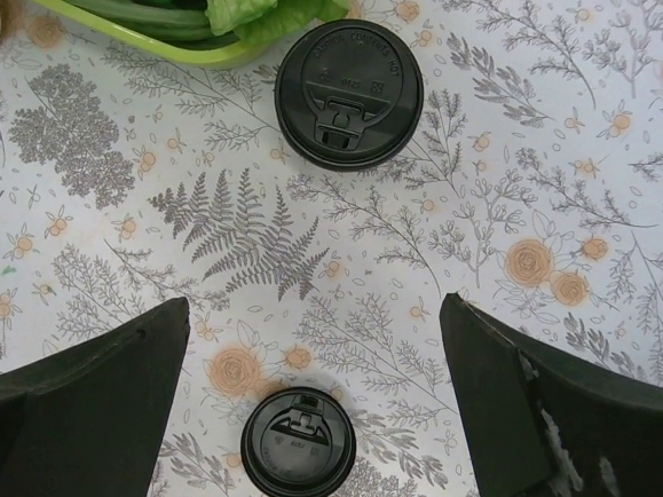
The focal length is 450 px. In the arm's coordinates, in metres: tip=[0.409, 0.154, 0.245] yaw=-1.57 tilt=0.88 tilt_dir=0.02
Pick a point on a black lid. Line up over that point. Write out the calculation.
Black lid: at (349, 79)
Spot straight below the gripper: (325, 275)
Offset right in the picture ≈ 0.016 m
Offset up in the picture ≈ 0.119 m
Picture right, in the arm's axes = (cos(yaw), sin(yaw)) = (cos(-1.57), sin(-1.57)) = (0.001, -1.000)
Picture up, in the arm's axes = (-sin(yaw), cos(yaw)) = (1.000, 0.001)
Move = offset right · picture right + offset up · picture up = 0.016 · (0.001, -1.000) + 0.119 · (1.000, 0.001) = (0.119, -0.016) m
Goal = tip + move = (0.409, 0.154) + (0.119, -0.016) = (0.528, 0.138) m
Distance to move = √(0.119² + (-0.016)²) = 0.120 m
Lined up before moving (within 0.02 m)? 0.120 ≥ 0.02, so no
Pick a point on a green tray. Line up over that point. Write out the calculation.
Green tray: at (233, 55)
Spot straight below the gripper: (325, 275)
Offset right in the picture ≈ -0.060 m
Offset up in the picture ≈ 0.150 m
Picture right, in the arm's axes = (cos(yaw), sin(yaw)) = (cos(-1.57), sin(-1.57)) = (0.001, -1.000)
Picture up, in the arm's axes = (-sin(yaw), cos(yaw)) = (1.000, 0.001)
Move = offset right · picture right + offset up · picture up = -0.060 · (0.001, -1.000) + 0.150 · (1.000, 0.001) = (0.150, 0.060) m
Goal = tip + move = (0.409, 0.154) + (0.150, 0.060) = (0.559, 0.214) m
Distance to move = √(0.150² + 0.060²) = 0.162 m
Lined up before moving (within 0.02 m)? 0.162 ≥ 0.02, so no
